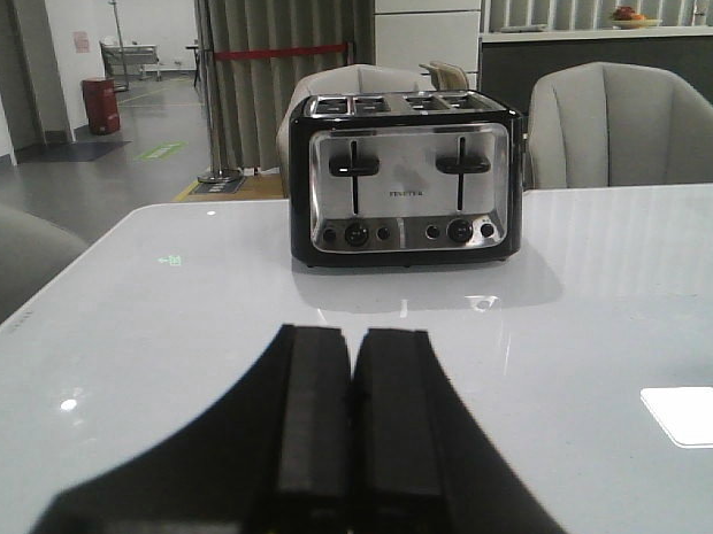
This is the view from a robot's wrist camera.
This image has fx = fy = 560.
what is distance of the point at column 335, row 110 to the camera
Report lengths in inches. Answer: 25.9in
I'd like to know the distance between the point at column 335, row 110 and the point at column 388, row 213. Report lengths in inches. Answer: 5.6in
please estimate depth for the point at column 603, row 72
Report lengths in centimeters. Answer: 136.6cm
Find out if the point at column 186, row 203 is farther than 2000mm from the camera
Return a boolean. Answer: False
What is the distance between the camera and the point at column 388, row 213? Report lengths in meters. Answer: 0.624m
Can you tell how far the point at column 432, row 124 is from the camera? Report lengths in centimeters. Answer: 58.4cm
